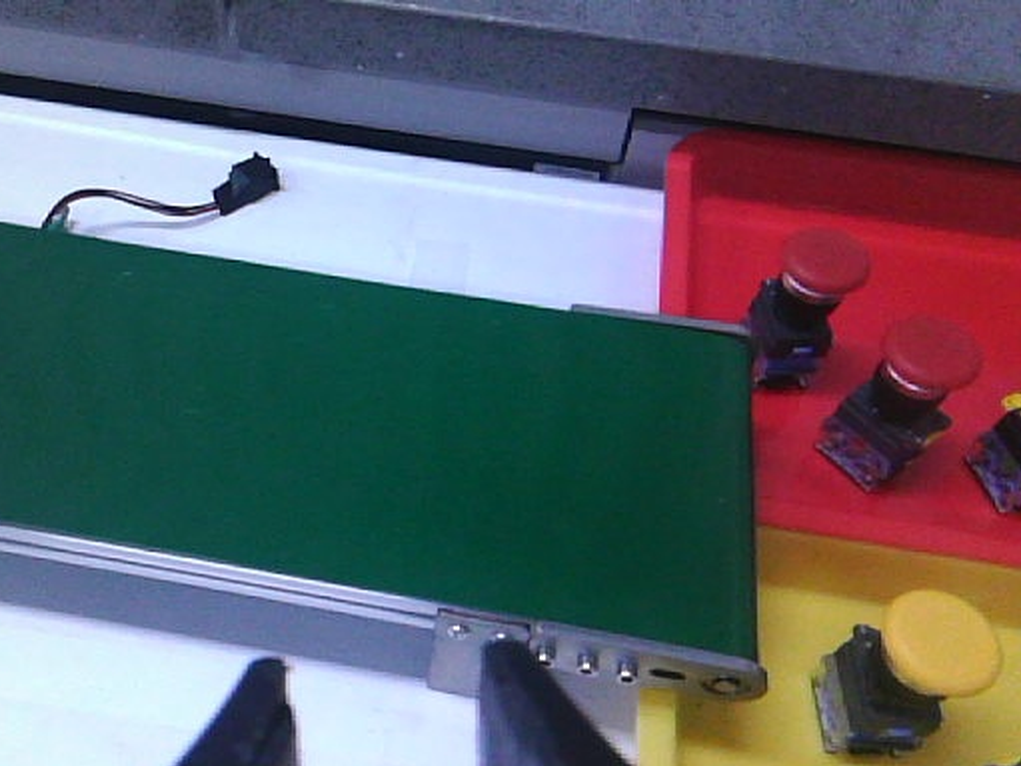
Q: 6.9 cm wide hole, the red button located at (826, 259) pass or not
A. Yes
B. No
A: A
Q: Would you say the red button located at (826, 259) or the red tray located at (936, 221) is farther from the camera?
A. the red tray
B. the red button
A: A
